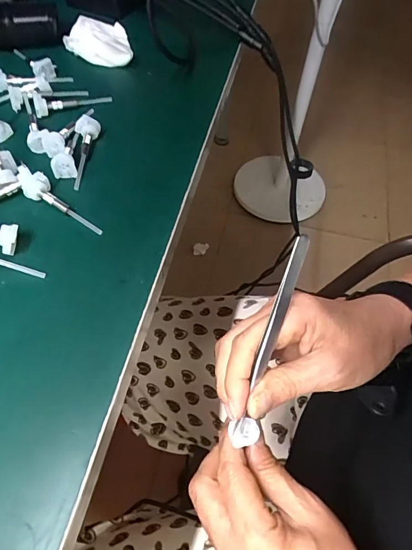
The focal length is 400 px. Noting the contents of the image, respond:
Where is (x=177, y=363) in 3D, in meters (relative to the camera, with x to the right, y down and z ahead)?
(-0.035, 0.108, 0.485)

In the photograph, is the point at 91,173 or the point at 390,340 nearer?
the point at 390,340

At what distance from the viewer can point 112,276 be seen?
0.26 meters

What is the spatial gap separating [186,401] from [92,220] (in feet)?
0.91

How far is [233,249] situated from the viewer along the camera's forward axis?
1093mm

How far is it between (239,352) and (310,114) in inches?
47.24

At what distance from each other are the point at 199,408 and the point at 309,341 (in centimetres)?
25.8

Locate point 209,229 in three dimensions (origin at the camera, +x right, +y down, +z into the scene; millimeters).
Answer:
(8, -124, 1088)

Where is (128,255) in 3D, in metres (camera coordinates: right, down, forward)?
(-0.052, -0.013, 0.267)

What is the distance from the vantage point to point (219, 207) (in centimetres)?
111.8

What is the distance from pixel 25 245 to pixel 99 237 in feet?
0.16

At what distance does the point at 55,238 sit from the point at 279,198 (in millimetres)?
940

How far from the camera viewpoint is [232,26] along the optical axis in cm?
39.8

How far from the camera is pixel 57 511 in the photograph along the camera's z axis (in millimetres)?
182

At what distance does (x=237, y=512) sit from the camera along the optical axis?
223 millimetres

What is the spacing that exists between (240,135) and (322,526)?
1.22 meters

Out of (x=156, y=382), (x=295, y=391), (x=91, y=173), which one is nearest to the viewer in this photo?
(x=295, y=391)

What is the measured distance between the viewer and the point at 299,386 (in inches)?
9.44

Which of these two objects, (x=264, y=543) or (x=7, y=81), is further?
(x=7, y=81)

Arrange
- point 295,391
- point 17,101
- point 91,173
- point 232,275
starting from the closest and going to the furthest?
point 295,391, point 91,173, point 17,101, point 232,275

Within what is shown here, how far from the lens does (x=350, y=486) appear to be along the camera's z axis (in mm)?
305

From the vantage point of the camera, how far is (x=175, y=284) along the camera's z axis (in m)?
1.07

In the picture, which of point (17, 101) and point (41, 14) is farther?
point (41, 14)
